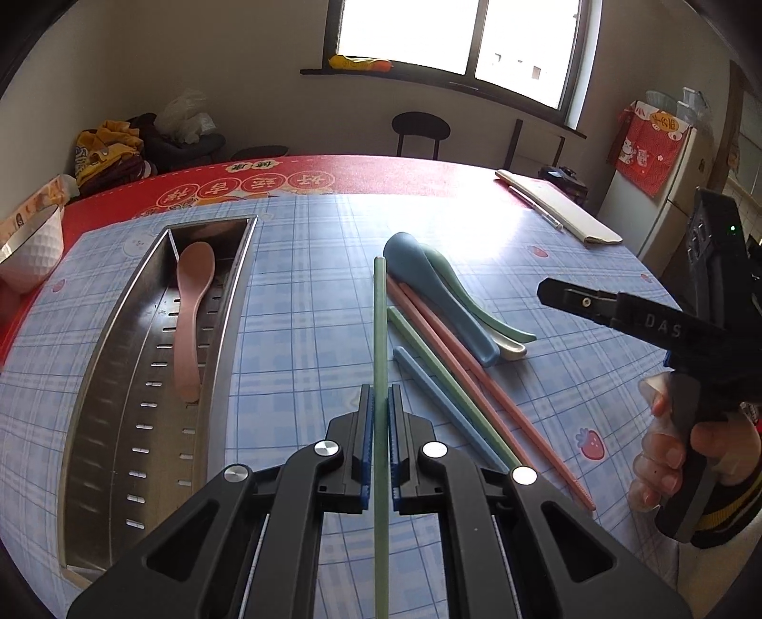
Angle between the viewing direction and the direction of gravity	46°
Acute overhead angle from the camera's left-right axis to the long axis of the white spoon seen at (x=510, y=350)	70°
